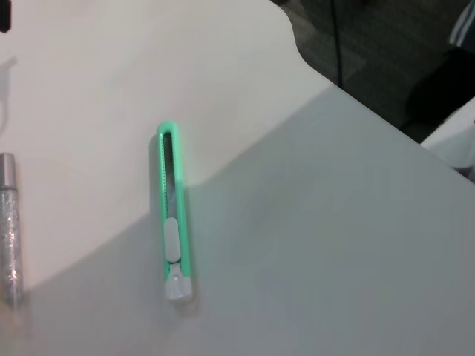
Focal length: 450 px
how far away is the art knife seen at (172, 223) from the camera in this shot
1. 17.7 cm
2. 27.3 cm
2.
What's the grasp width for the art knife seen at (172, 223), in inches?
0.6 in.
